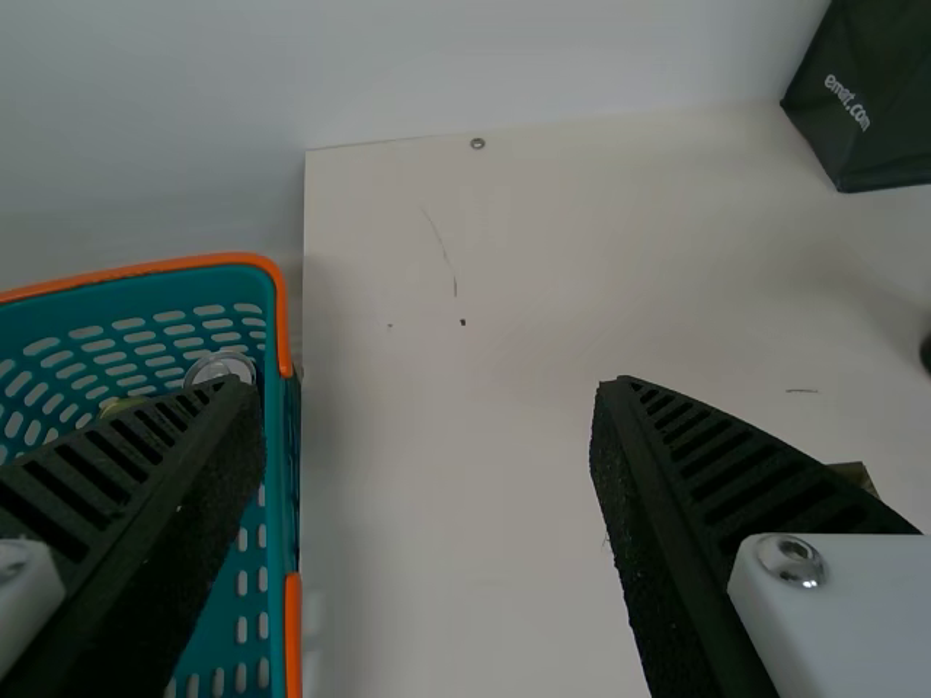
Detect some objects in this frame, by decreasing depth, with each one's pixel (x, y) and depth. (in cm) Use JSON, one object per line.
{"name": "dark green bag", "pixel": [860, 95], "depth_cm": 48.0}
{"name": "teal plastic basket", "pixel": [70, 349], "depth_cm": 46.9}

